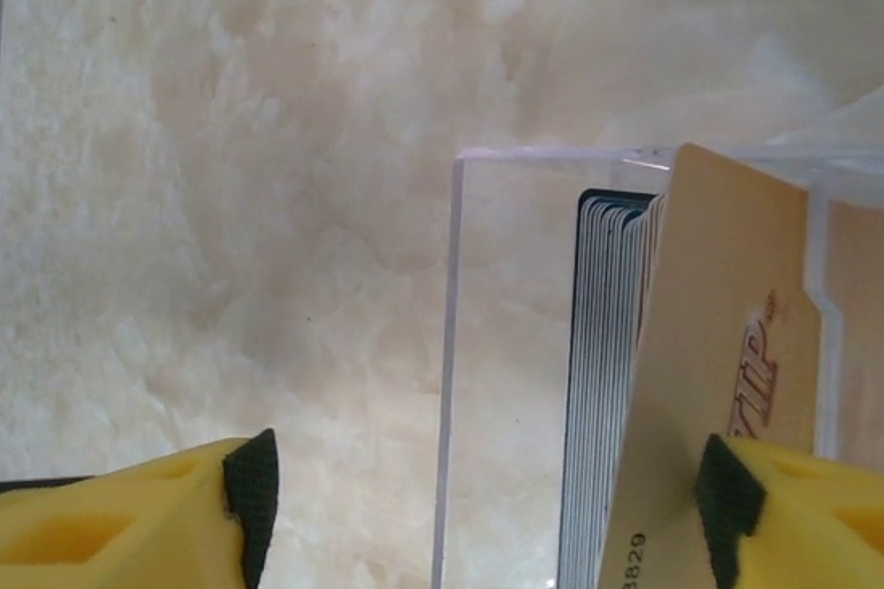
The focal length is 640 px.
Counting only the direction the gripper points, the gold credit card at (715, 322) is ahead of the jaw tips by 1.0 in.
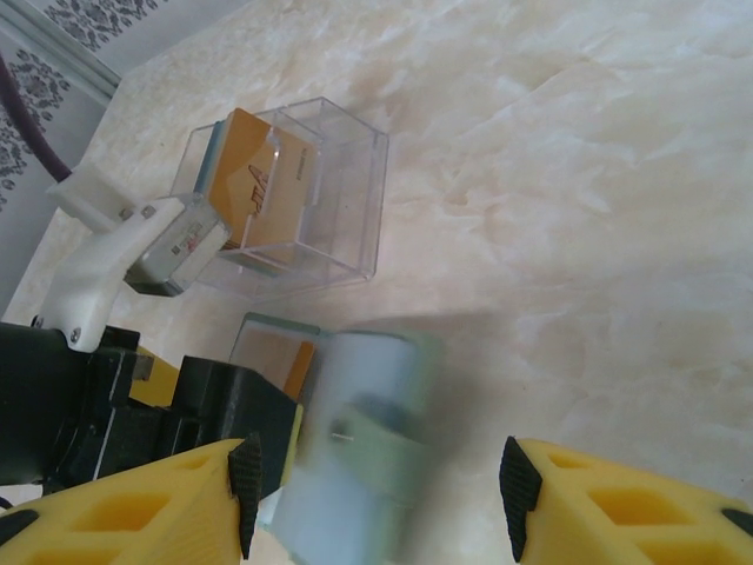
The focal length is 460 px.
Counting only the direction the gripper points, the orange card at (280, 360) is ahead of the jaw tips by 5.3 in.
